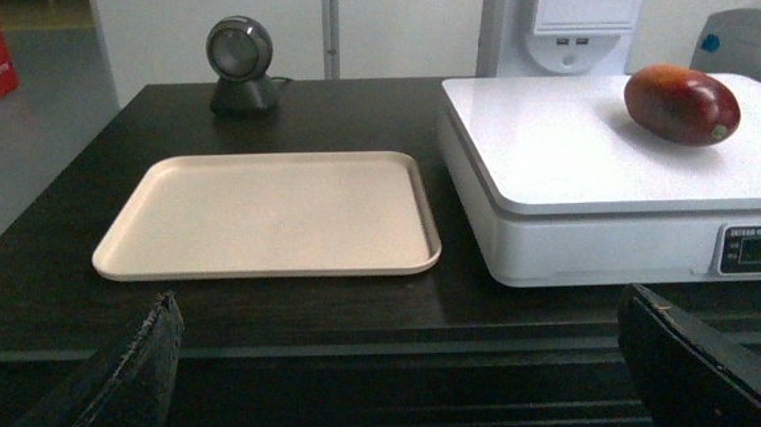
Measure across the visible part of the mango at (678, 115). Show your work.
Real span: about 6.1 cm
Endpoints: (670, 141), (693, 71)
Span in the image = sqrt((693 - 670)^2 + (141 - 71)^2) = 74 px
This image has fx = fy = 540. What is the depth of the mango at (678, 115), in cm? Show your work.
Depth = focal length * real span / span in the image = 540 * 6.1 / 74 = 44.5 cm
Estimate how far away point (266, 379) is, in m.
0.410
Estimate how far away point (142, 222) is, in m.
0.522
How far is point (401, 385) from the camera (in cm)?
41.1
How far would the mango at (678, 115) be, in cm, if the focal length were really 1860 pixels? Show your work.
Depth = focal length * real span / span in the image = 1860 * 6.1 / 74 = 153.3 cm
